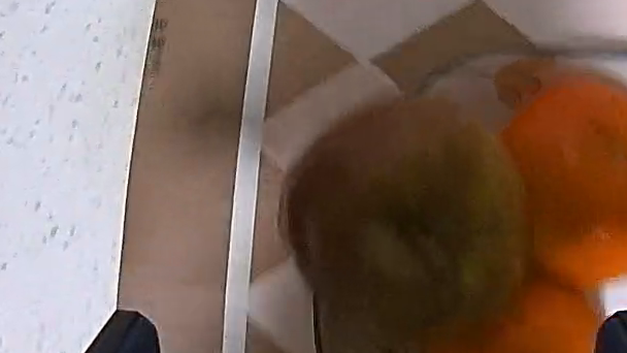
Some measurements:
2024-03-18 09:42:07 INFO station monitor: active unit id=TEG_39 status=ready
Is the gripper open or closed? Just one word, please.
Open
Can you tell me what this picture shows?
A blurry close-up looks down on a brownish-green fruit beside bright orange fruit, with a brown and white checked surface and a speckled white area to the left.
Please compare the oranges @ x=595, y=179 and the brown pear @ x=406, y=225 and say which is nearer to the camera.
The brown pear
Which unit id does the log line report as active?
The active unit id is TEG_39.
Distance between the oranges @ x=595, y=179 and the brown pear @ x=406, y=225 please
6.1 cm
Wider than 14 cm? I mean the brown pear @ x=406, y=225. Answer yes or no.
No
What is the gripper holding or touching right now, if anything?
Nothing that I can see
